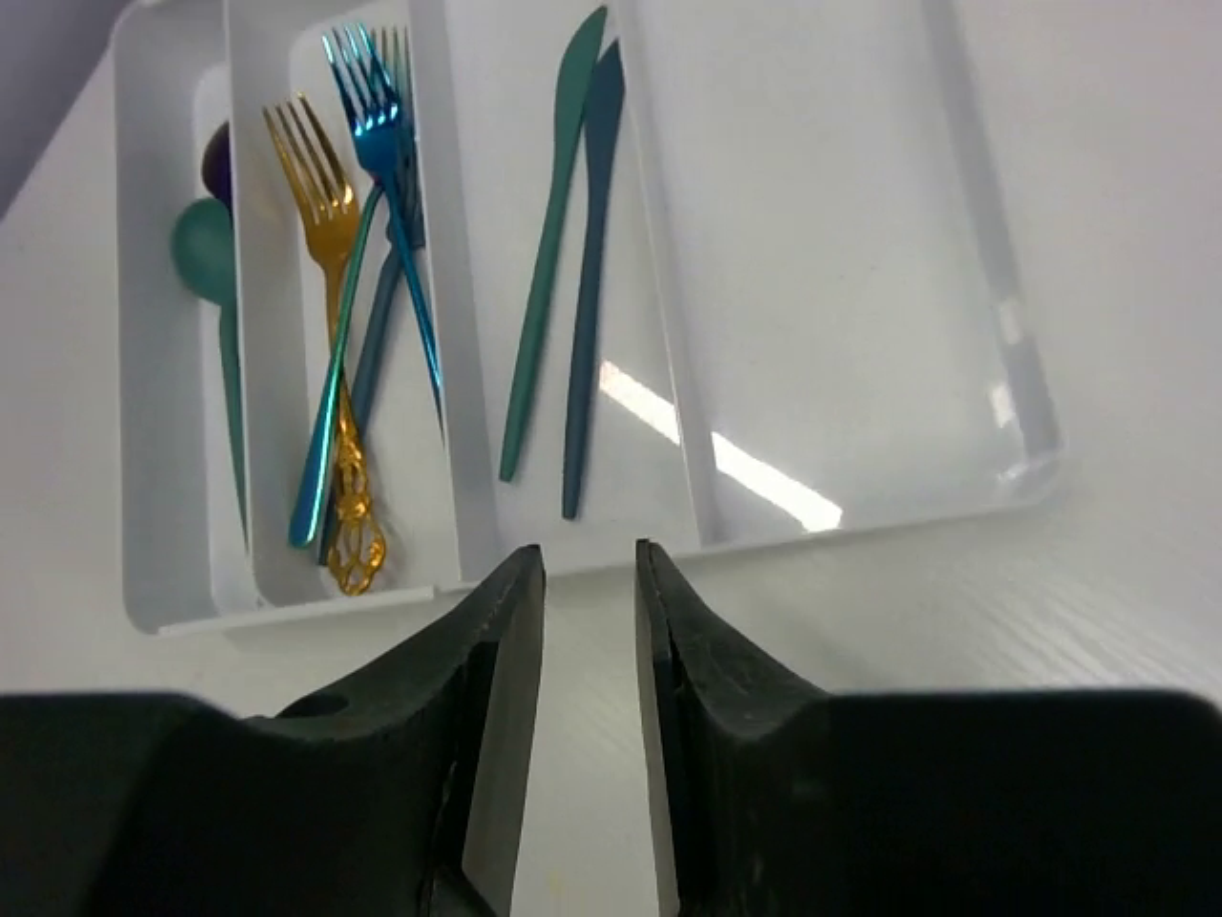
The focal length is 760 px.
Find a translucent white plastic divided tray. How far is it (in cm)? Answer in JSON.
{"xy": [821, 363], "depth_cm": 24.9}
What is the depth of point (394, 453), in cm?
29.3
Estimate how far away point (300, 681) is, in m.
0.294
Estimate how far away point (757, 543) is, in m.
0.239
